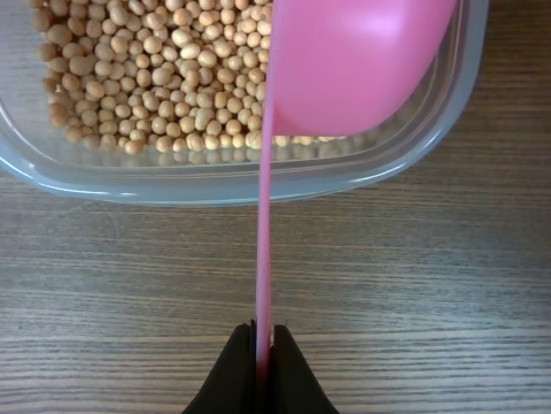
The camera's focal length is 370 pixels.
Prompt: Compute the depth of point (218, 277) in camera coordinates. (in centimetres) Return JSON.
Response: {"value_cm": 20.7}

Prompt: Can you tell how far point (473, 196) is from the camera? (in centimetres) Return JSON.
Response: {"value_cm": 19.8}

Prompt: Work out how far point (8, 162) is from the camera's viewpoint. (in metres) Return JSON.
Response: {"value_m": 0.114}

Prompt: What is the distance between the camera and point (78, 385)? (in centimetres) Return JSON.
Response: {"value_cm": 22.5}

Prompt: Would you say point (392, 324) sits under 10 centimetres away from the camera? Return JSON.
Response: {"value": false}

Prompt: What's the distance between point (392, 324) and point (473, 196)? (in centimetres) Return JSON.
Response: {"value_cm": 8.5}

